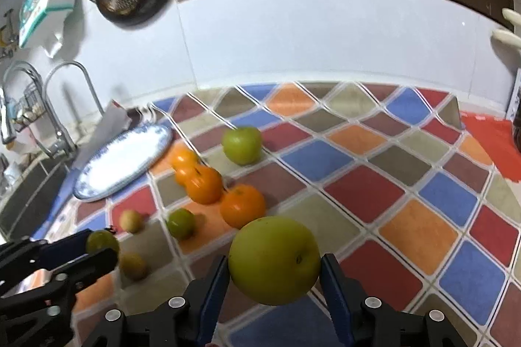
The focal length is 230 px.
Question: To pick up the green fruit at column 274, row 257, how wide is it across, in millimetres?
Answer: ~47 mm

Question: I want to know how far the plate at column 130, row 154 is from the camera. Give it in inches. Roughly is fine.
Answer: ~14 in

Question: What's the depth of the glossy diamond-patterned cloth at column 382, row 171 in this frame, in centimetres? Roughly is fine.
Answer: ~25 cm

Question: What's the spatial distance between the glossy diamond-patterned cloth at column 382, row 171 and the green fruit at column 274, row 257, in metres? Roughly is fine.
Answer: ~0.20 m

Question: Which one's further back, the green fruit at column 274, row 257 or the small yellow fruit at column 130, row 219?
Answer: the small yellow fruit

